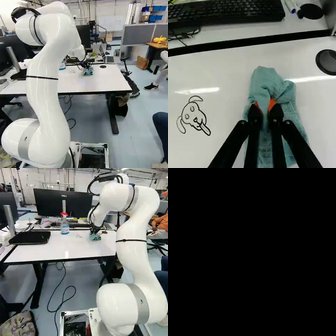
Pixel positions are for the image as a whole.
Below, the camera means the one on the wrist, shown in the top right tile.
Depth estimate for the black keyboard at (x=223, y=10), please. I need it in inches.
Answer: About 11.6 inches.
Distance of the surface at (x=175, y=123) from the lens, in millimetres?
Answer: Close to 230 millimetres.
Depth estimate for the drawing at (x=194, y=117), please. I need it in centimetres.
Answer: That's 22.8 centimetres.
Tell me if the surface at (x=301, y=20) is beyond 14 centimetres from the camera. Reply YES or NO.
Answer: YES.
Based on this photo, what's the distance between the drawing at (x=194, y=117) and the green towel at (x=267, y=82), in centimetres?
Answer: That's roughly 20.5 centimetres.
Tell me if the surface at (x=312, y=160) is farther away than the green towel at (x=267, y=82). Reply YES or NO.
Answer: NO.
